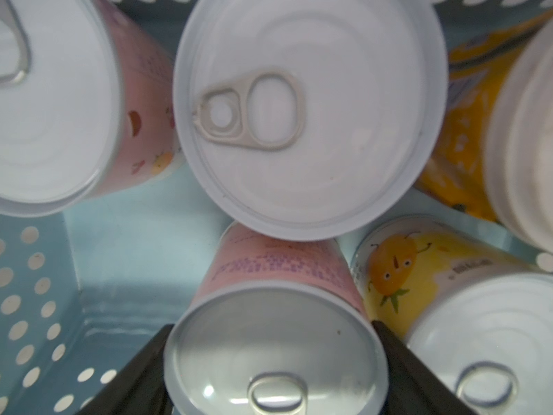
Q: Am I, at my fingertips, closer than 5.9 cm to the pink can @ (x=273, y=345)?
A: yes
